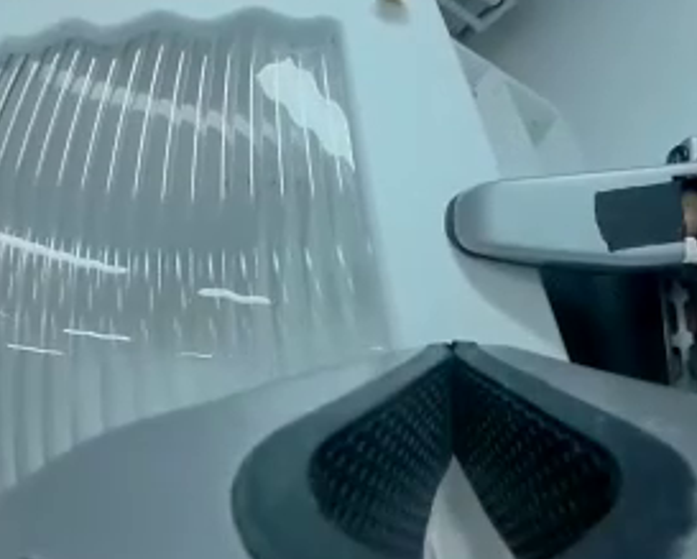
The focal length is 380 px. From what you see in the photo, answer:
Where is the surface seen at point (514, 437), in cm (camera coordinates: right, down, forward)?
(3.6, 3.9, 8.6)

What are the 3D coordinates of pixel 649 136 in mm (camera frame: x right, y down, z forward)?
(846, -363, 819)

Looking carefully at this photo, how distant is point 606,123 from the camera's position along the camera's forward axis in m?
0.924

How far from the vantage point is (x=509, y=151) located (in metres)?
0.580

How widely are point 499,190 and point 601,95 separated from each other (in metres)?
1.206

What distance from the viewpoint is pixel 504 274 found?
13.4 centimetres

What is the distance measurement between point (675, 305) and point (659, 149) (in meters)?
1.043

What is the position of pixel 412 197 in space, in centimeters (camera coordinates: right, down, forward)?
(2.3, -2.9, 13.6)

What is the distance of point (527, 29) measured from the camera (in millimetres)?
1122

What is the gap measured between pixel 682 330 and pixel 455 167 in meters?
0.121

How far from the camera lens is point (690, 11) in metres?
0.639

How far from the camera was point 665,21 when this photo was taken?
71.0cm

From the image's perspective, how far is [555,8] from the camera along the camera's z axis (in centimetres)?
101.0

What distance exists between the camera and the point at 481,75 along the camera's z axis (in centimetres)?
61.3

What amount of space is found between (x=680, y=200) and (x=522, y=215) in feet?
0.162

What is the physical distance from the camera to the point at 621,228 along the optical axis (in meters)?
0.094

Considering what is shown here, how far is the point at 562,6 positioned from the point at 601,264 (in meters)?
1.461
